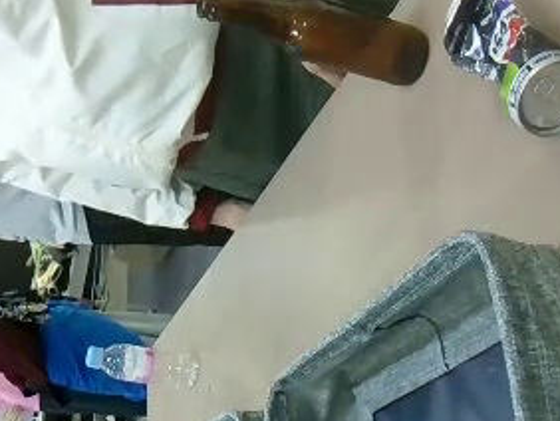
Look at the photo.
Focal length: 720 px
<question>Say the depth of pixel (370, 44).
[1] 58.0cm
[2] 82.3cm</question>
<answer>1</answer>
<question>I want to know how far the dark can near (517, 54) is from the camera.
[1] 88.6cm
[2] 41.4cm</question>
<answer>2</answer>
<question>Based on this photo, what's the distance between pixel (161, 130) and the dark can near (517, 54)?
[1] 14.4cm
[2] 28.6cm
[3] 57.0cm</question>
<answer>3</answer>
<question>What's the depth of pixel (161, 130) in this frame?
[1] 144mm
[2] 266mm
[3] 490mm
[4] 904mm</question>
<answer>4</answer>
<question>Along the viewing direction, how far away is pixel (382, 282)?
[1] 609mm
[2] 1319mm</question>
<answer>1</answer>
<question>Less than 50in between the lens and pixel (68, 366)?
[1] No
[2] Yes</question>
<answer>1</answer>
